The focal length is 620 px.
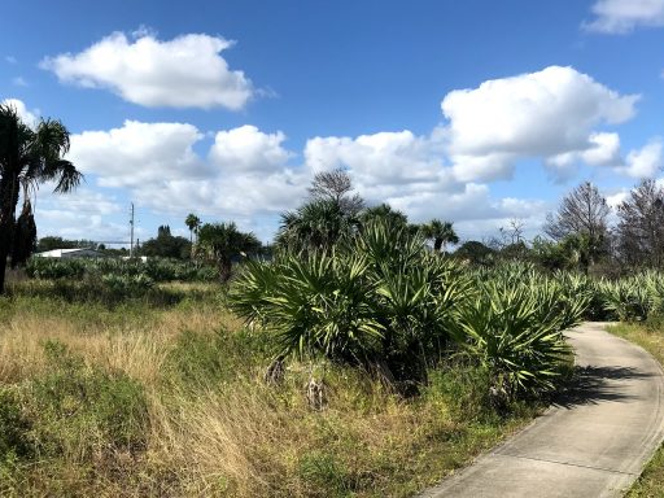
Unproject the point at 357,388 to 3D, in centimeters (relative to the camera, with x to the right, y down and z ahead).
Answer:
(33, 184, 823)

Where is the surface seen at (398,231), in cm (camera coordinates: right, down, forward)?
(111, -29, 1036)

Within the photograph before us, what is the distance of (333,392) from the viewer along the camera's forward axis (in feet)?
26.9

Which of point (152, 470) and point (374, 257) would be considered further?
point (374, 257)

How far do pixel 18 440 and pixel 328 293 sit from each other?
4019 mm

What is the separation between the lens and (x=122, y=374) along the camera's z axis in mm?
9229

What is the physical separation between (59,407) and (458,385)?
15.7ft

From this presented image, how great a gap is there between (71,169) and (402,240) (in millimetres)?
19719

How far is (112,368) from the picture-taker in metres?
9.61

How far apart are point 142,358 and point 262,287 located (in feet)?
7.31

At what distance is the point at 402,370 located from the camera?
920cm

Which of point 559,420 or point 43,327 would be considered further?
point 43,327

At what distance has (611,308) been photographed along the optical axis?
23.3 metres

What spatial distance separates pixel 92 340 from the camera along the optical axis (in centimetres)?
1164

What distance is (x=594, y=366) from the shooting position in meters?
12.3

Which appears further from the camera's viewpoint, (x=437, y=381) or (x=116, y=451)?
(x=437, y=381)

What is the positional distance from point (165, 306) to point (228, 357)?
12.1 m

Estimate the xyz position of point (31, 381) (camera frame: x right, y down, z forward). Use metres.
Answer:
(-3.92, 1.73, 8.10)

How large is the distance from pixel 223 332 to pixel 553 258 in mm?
35308

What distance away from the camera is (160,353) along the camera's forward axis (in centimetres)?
1061

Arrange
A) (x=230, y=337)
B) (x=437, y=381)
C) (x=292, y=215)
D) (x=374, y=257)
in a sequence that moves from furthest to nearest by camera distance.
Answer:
(x=292, y=215), (x=230, y=337), (x=374, y=257), (x=437, y=381)

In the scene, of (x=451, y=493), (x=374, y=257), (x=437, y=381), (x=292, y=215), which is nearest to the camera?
(x=451, y=493)

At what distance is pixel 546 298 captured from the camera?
420 inches
